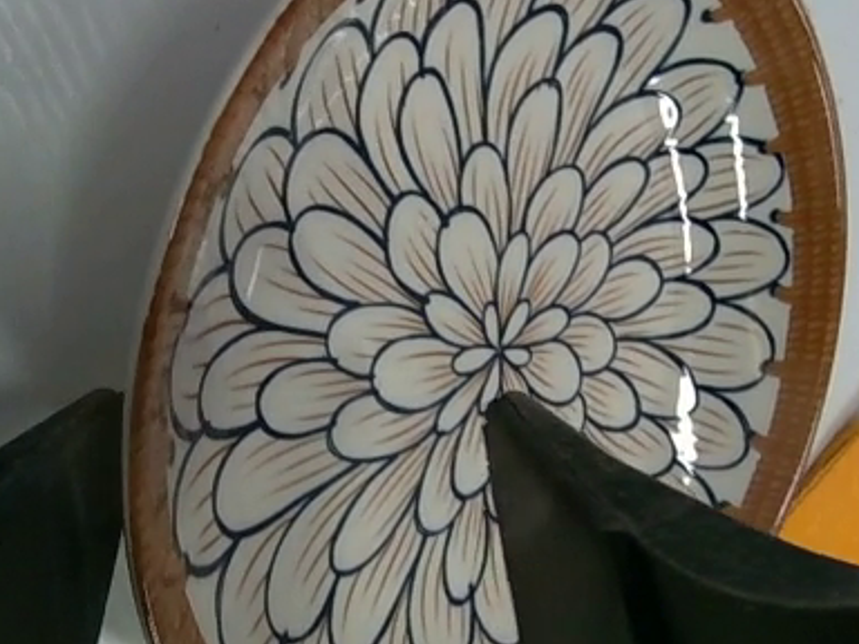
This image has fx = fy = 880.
Along the camera's viewing axis, the plate near column 495, row 273 is 8.0in out.
The horizontal offset in the image from the tool tip to the plate near column 495, row 273 is 1.6in to the right.
